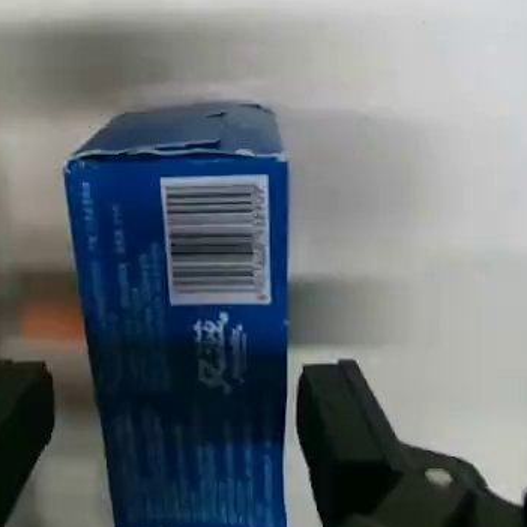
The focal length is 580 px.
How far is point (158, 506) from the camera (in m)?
0.17
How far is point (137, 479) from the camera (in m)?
0.17
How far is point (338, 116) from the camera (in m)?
0.19
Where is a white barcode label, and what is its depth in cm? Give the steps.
Pixel: (216, 242)
Edge pixels: (165, 242), (269, 239)
Apparent size = √((269 - 165)² + (242 - 239)²) = 104 px
True size ≈ 2.5 cm
Distance from the camera = focal length · true size / apparent size = 580 · 2.5 / 104 = 13.9 cm
